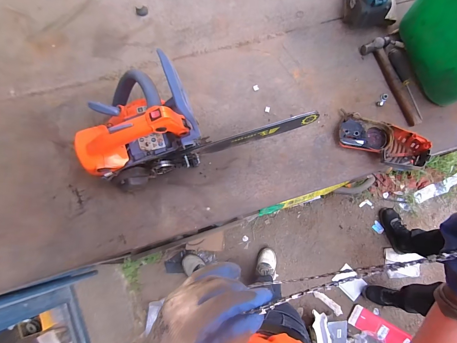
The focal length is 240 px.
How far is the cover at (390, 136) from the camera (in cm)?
59.0
